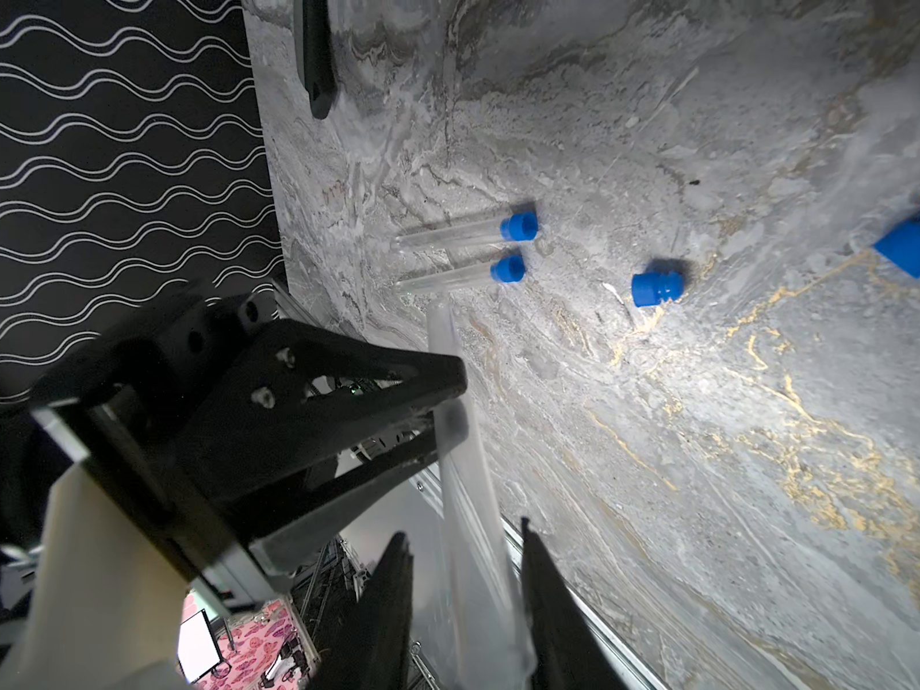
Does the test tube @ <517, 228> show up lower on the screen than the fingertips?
no
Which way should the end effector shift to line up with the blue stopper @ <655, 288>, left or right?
right
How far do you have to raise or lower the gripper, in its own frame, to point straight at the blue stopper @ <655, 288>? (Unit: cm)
2.5 up
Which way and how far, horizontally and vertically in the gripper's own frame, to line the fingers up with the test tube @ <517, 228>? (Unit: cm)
2.5 right; 3.8 up
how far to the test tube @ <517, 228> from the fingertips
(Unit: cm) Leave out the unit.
18.3
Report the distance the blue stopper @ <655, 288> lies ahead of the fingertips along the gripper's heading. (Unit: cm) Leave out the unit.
11.4
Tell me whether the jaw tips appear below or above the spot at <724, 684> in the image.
above
